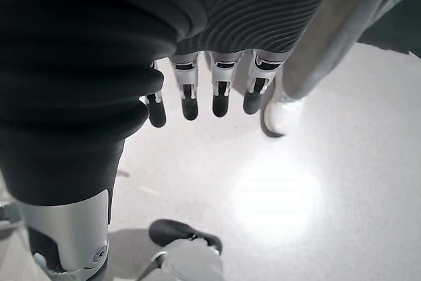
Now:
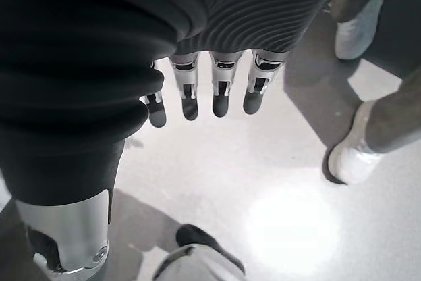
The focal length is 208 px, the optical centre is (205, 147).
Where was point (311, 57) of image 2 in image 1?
hidden
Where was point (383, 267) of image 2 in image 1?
[335, 194]
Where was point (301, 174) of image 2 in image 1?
[246, 139]
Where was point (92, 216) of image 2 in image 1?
on the gripper
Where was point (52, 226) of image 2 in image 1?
on the gripper
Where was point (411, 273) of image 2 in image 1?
[360, 192]
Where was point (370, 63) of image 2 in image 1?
hidden
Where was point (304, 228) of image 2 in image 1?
[262, 186]
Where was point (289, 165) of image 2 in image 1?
[233, 134]
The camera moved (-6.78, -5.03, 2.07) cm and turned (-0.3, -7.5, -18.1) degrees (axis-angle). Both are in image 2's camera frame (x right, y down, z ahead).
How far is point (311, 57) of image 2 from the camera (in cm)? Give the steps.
Match in image 1: hidden, so can't triangulate
Estimated depth ≈ 66.9 cm
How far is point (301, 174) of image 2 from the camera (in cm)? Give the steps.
Match in image 1: (246, 139)
Lens distortion: small
Corrected for the turn = (246, 139) rotated by (0.3, 7.5, 18.1) degrees = (275, 156)
Parallax in x = 275 - 301 = -26 px
Pixels from centre = 275 - 205 = 70 px
Depth = (focal length * move right - pixels from centre * move ahead) / parallax = (208 * (-6.78) - 70 * 2.07) / (-26) = (-1410.24 - 144.9) / (-26) = -1555.14 / (-26) = 59.8 cm
